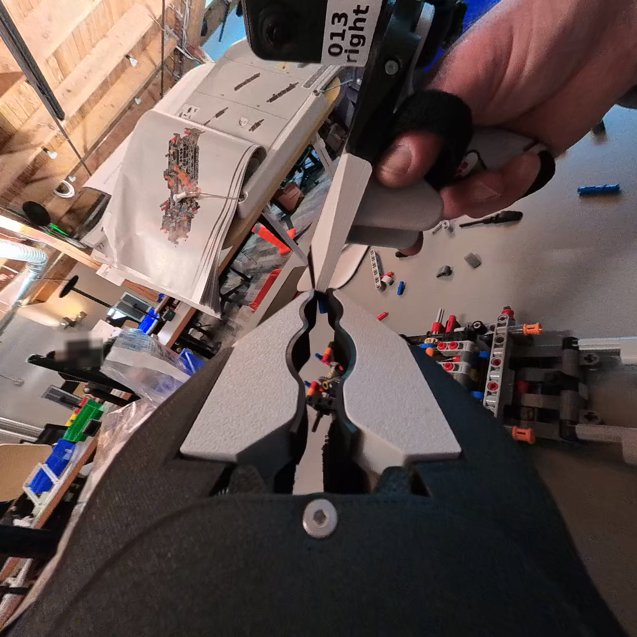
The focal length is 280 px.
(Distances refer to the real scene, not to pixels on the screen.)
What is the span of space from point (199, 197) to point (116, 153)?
234mm

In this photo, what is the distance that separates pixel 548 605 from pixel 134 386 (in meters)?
0.32

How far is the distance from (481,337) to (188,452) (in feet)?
0.65

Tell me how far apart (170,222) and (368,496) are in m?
0.42

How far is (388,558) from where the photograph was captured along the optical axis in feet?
0.14

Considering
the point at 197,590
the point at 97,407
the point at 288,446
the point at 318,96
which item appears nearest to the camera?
the point at 197,590

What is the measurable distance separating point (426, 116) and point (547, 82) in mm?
67

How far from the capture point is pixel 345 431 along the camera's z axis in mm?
70

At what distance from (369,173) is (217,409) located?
0.384 ft

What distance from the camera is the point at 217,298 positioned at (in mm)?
390

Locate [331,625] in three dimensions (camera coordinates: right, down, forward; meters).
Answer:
(0.002, 0.042, 0.038)

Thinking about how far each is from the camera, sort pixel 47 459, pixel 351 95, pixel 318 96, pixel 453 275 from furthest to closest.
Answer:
pixel 47 459 → pixel 351 95 → pixel 318 96 → pixel 453 275

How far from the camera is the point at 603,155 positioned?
222mm

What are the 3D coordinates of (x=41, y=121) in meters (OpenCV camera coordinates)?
(-3.951, -2.812, 4.179)

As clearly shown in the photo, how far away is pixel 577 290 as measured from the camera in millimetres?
184

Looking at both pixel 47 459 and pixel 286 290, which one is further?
pixel 47 459

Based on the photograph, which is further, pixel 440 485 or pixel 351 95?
pixel 351 95

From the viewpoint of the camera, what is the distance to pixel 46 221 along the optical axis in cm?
497.3

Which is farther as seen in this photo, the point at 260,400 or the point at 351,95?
the point at 351,95

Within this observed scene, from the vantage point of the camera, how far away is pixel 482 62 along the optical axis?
5.05 inches

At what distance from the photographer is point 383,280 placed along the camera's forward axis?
337 mm

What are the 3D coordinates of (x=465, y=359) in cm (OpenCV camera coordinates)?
(9.4, 2.7, 18.0)

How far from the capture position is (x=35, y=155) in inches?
166.77
